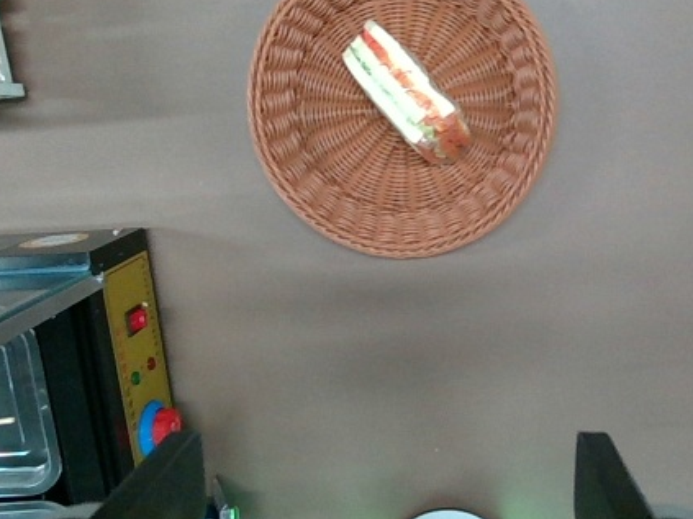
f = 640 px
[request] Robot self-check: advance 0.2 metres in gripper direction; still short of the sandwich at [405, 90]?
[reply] yes
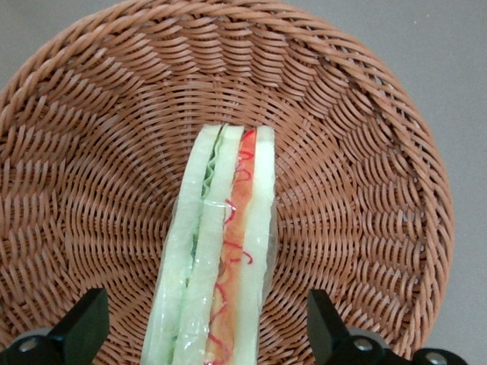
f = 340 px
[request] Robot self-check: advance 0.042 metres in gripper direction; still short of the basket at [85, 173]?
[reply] yes
